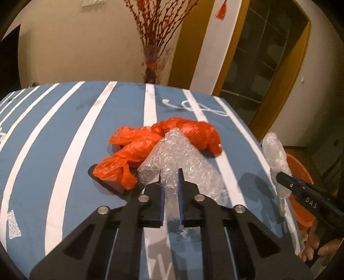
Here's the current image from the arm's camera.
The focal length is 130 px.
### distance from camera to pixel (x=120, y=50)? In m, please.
0.665

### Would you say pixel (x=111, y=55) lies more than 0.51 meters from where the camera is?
Yep.

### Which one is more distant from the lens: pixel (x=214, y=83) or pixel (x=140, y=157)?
pixel (x=214, y=83)

